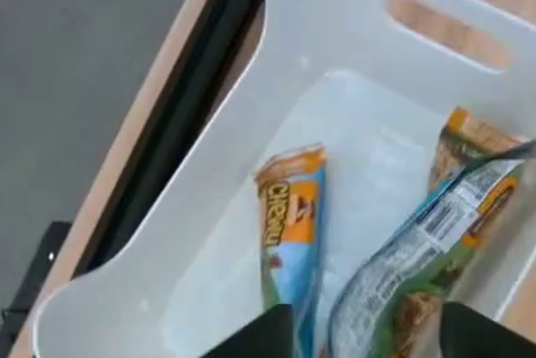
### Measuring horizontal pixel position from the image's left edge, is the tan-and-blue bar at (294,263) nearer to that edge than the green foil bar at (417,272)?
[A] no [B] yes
[B] yes

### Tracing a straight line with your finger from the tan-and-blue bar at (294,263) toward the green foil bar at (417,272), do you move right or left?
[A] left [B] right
[B] right

